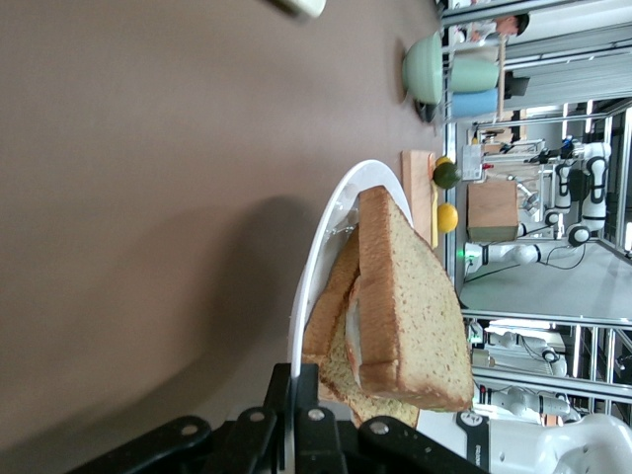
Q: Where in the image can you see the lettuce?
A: I can't spot any lettuce.
